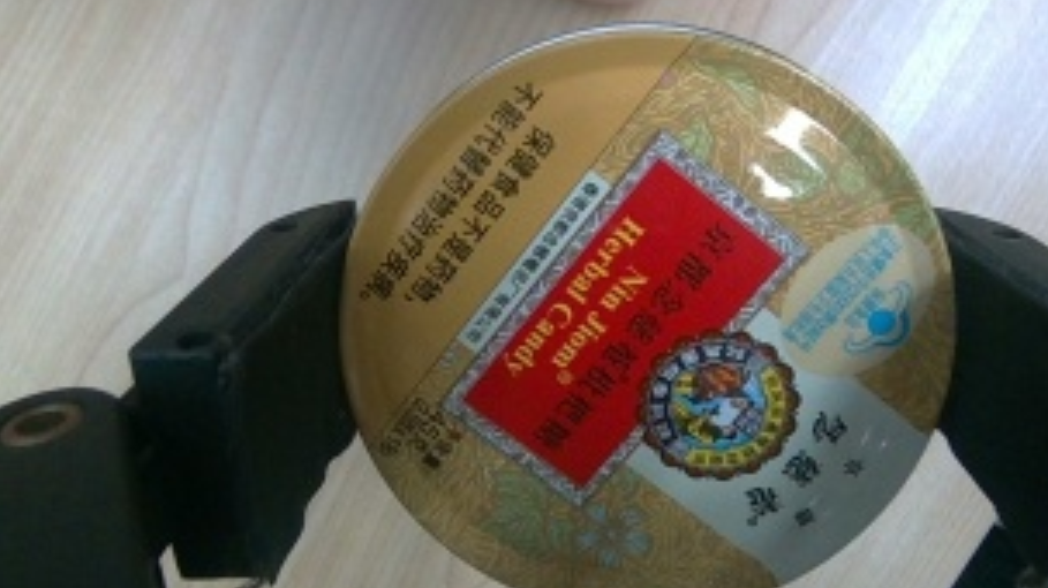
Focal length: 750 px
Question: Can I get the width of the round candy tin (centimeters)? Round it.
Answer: 7 centimetres

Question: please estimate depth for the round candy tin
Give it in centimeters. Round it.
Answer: 8 centimetres

